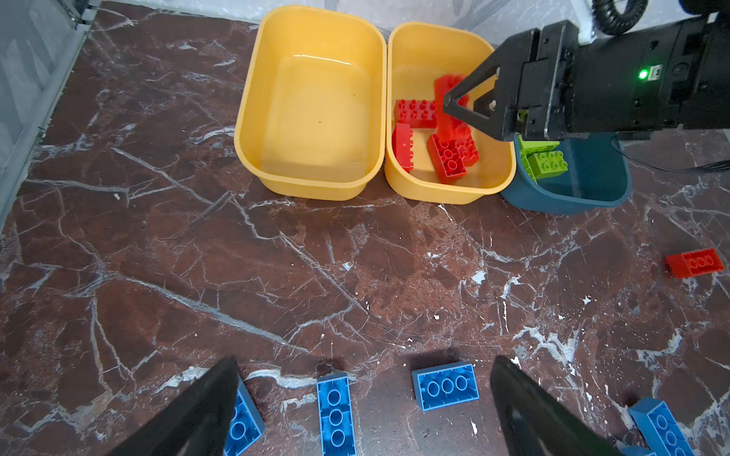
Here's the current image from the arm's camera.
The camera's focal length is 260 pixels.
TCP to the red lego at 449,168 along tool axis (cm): 28.2
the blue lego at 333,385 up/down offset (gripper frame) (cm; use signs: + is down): +16.7
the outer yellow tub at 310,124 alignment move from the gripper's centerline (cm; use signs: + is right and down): (-7.0, -4.7)
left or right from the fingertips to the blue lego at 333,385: left
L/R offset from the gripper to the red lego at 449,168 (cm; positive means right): +12.2
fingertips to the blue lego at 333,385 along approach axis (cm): 10.6
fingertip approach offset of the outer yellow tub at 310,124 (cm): 32.2
